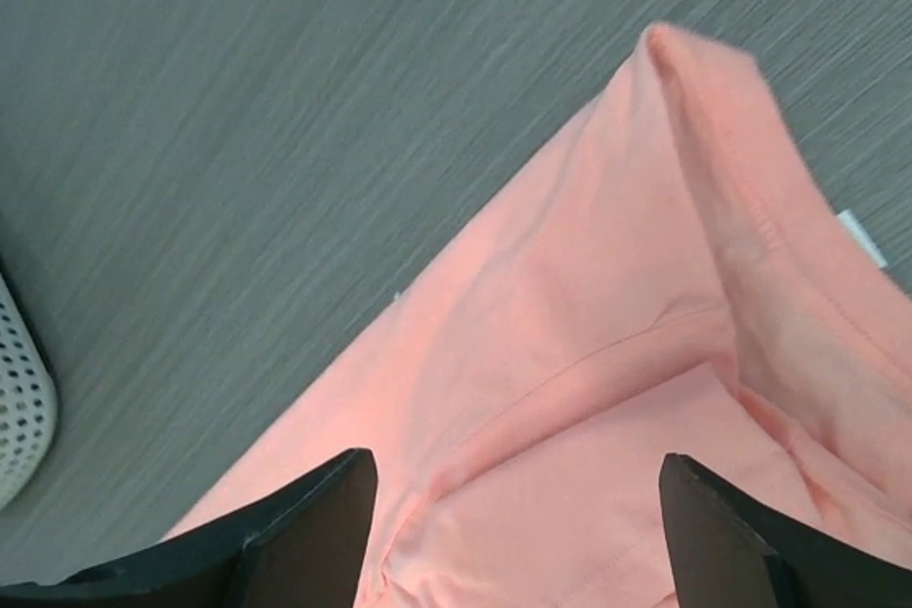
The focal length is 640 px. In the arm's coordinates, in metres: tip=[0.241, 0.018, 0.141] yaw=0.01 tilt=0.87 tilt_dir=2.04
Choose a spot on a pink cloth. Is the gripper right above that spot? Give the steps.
Pink cloth: at (662, 293)
Going straight down, the gripper lands at: (663, 402)
Error right in the picture ≈ -0.002 m
Error up in the picture ≈ 0.044 m
Picture right, in the arm's axes = (cos(yaw), sin(yaw)) = (cos(0.01), sin(0.01)) = (1.000, 0.010)
Picture up, in the arm's axes = (-sin(yaw), cos(yaw)) = (-0.010, 1.000)
Move = error right * picture right + error up * picture up = -0.002 * (1.000, 0.010) + 0.044 * (-0.010, 1.000) = (-0.002, 0.044) m
Goal = tip + move = (0.241, 0.018) + (-0.002, 0.044) = (0.239, 0.062) m
Distance to move = sqrt((-0.002)^2 + 0.044^2) = 0.044 m
Lined up (within 0.02 m)? 0.044 >= 0.02, so no
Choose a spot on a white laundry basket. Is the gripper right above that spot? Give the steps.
White laundry basket: at (26, 388)
Going straight down, the gripper lands at: (663, 402)
Error right in the picture ≈ -0.433 m
Error up in the picture ≈ -0.017 m (measured parallel to the ground, though from here the point appears above the landing spot)
Picture right, in the arm's axes = (cos(yaw), sin(yaw)) = (cos(0.01), sin(0.01)) = (1.000, 0.010)
Picture up, in the arm's axes = (-sin(yaw), cos(yaw)) = (-0.010, 1.000)
Move = error right * picture right + error up * picture up = -0.433 * (1.000, 0.010) + (-0.017) * (-0.010, 1.000) = (-0.433, -0.021) m
Goal = tip + move = (0.241, 0.018) + (-0.433, -0.021) = (-0.192, -0.003) m
Distance to move = sqrt((-0.433)^2 + (-0.021)^2) = 0.434 m
Lined up (within 0.02 m)? 0.434 >= 0.02, so no
